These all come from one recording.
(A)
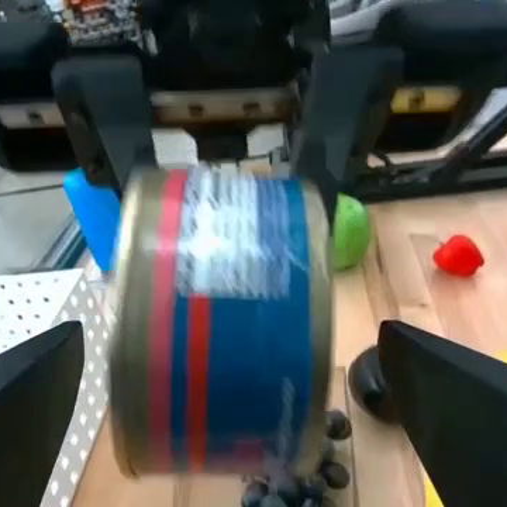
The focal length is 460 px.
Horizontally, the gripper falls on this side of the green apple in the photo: left
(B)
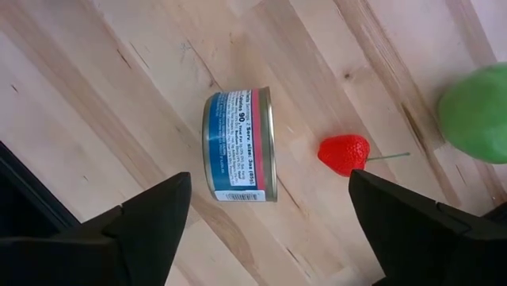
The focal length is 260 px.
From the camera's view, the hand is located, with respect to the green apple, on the left.
